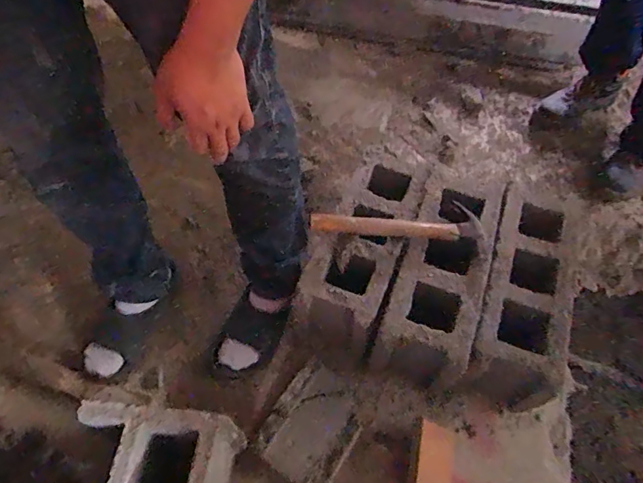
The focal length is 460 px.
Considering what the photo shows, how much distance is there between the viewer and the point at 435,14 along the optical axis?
63.06 inches

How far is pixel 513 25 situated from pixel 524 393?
4.106 feet

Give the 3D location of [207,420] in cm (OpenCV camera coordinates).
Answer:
(-16.5, 25.9, 65.7)

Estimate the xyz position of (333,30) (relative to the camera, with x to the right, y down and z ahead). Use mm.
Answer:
(40, -702, 1516)

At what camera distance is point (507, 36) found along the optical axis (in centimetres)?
151.2

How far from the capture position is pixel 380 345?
0.771 meters

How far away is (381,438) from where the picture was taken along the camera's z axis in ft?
2.740

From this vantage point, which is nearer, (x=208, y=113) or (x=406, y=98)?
(x=208, y=113)

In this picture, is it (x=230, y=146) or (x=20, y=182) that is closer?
(x=230, y=146)

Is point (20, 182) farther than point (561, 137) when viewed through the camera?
No

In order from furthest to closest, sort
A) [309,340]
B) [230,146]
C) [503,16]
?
1. [503,16]
2. [309,340]
3. [230,146]

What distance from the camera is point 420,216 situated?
887 mm

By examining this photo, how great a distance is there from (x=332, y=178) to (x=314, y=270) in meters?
0.456

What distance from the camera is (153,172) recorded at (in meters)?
1.093

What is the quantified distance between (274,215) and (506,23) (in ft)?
4.074

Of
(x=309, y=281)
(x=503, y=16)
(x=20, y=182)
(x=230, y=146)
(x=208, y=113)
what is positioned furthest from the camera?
(x=503, y=16)

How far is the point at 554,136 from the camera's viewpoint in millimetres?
1284

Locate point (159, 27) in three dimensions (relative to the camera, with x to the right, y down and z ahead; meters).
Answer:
(-0.177, -0.233, 0.496)

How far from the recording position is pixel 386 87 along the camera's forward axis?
1.404 metres

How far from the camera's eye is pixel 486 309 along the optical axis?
2.501ft

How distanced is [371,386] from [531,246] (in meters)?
0.400

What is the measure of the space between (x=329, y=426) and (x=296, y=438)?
5.9 centimetres

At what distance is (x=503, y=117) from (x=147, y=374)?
116.1 cm
